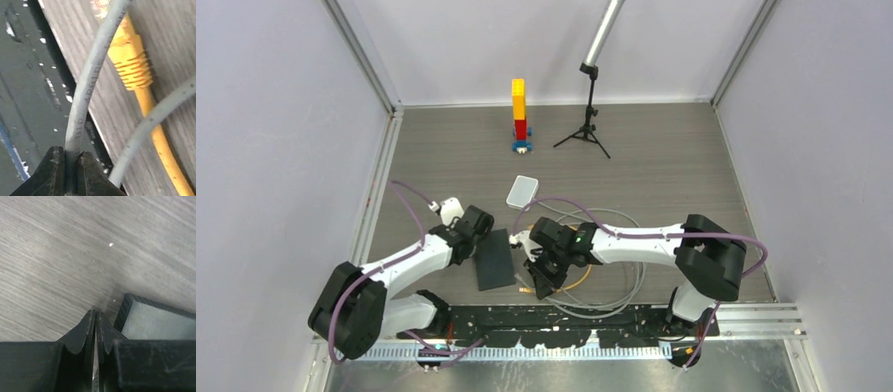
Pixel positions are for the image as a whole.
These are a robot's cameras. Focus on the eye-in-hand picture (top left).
Query: Estimate depth: the spot at pixel (x=113, y=160). Use cm.
Result: I'd say 19 cm.
Query: Quick one: depth of the spot at pixel (x=100, y=15), in cm?
Result: It's roughly 16 cm from the lens.
Query: At what distance from the camera does the spot at pixel (x=147, y=82) appear, in cm?
Result: I'd say 15 cm.
Query: What depth would a depth sensor at the camera report for the spot at pixel (x=172, y=114), in cm?
Result: The camera is 16 cm from the spot at pixel (x=172, y=114).
Query: What's the 3D distance the spot at pixel (x=82, y=105) to the spot at pixel (x=162, y=40), in cm?
Result: I'd say 5 cm.
